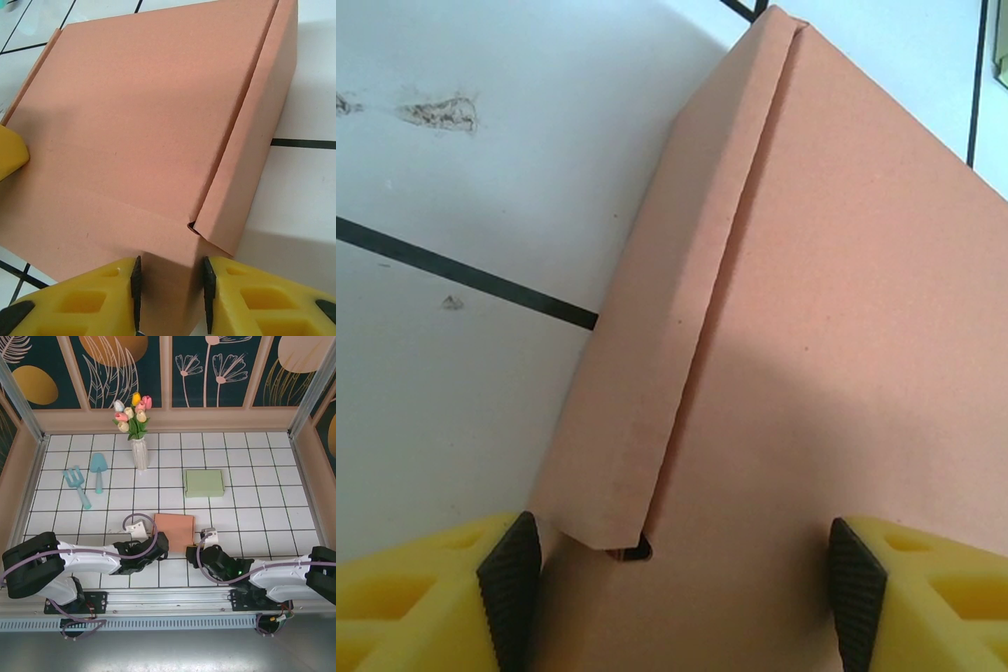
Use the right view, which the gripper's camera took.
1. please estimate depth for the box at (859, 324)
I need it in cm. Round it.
That's 10 centimeters.
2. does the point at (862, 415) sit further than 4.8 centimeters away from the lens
yes
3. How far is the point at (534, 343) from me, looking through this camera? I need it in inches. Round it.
Roughly 4 inches.
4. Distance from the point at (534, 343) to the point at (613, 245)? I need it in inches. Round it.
~1 inch
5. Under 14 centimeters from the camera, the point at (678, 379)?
yes
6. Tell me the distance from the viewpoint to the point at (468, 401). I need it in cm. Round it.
About 11 centimeters from the camera.
